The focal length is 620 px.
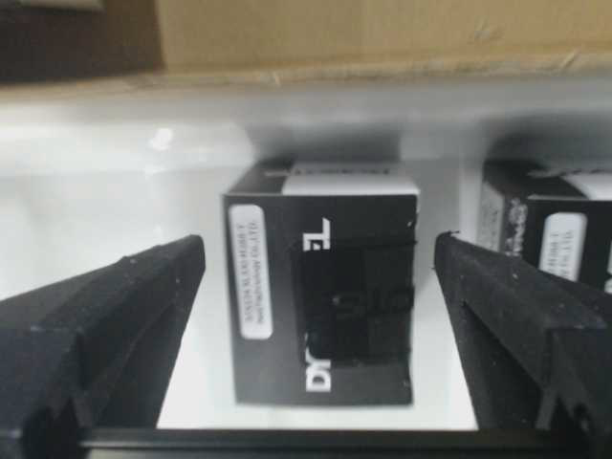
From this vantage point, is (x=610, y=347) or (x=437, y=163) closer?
(x=610, y=347)

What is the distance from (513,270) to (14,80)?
16.5 cm

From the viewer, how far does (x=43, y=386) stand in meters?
0.07

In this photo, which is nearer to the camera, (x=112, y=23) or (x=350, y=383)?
(x=350, y=383)

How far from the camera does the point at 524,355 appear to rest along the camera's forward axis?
3.91 inches

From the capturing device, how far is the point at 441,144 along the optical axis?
0.635 feet

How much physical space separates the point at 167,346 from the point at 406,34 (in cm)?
11.8

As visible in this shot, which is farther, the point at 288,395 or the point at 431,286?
the point at 431,286

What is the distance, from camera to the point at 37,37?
19.5cm

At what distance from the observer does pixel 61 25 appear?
0.19 m

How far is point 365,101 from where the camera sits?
18.9 cm

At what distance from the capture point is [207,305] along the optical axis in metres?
0.22

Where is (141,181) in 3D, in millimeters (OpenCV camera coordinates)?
(-53, -19, 204)

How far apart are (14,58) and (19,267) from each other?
0.231 feet

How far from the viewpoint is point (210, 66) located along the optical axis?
7.69 inches

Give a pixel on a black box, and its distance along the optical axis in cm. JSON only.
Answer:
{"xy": [320, 306], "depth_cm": 15.6}

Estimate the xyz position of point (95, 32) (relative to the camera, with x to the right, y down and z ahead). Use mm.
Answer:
(-65, -64, 194)

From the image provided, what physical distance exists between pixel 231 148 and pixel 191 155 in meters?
0.01
